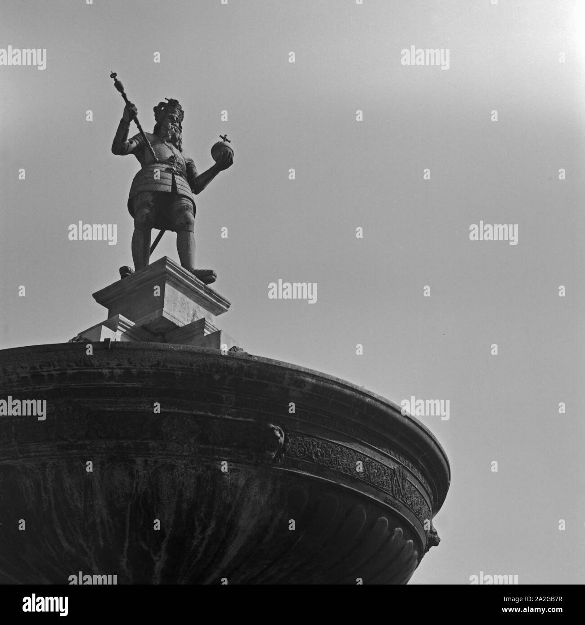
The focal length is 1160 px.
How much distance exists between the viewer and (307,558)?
29.4 ft

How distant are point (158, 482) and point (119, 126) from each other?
4.15 metres

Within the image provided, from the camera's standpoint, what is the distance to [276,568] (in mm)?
8977

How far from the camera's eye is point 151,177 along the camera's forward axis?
11172 mm

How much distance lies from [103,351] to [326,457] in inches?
73.6

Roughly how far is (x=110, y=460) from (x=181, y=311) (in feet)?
8.25

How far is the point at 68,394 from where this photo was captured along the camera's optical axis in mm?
8320

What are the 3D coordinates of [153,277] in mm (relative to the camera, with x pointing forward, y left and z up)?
(10633, 1278, 320)

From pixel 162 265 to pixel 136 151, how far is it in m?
1.46

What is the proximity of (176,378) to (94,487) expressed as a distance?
98 cm

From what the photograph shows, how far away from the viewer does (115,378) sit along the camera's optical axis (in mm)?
8227

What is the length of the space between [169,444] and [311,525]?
132 cm

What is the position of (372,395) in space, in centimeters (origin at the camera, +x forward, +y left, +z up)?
(885, -61, -63)

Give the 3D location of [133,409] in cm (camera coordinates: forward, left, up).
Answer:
(826, 113, -69)

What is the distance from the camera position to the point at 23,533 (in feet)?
27.8

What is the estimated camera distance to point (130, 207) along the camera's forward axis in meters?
11.3

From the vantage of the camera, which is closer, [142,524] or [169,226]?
[142,524]

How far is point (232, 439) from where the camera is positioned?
27.5ft

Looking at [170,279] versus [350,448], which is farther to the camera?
[170,279]

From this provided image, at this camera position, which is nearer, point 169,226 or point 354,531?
point 354,531

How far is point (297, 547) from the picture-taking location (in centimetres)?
884
